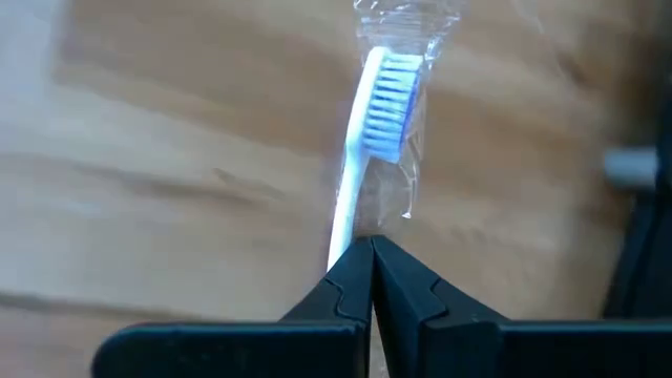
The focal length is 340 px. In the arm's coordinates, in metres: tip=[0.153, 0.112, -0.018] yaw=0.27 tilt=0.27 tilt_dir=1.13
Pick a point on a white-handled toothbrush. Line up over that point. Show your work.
White-handled toothbrush: at (368, 156)
Spot straight below the gripper: (375, 245)
Offset right in the picture ≈ -0.003 m
Offset up in the picture ≈ 0.029 m
Picture right, in the arm's axes = (cos(yaw), sin(yaw)) = (cos(0.27), sin(0.27)) = (0.964, 0.267)
Picture up, in the arm's axes = (-sin(yaw), cos(yaw)) = (-0.267, 0.964)
Move = offset right × picture right + offset up × picture up = -0.003 × (0.964, 0.267) + 0.029 × (-0.267, 0.964) = (-0.011, 0.027) m
New position = tip + move = (0.153, 0.112) + (-0.011, 0.027) = (0.142, 0.139) m
Distance to move = √((-0.011)² + 0.027²) = 0.029 m
Lined up before moving (within 0.02 m)? 0.029 ≥ 0.02, so no
